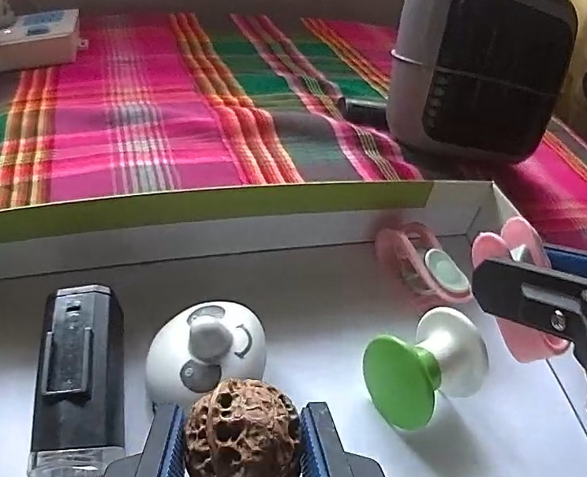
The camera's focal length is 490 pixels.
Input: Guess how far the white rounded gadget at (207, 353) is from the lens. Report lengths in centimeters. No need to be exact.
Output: 14
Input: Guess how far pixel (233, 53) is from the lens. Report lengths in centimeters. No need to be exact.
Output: 38
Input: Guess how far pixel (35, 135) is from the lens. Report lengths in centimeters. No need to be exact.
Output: 25
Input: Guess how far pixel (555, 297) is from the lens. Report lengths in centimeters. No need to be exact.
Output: 12
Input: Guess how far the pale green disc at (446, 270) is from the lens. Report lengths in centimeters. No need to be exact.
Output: 19
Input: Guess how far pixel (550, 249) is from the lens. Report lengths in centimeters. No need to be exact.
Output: 16
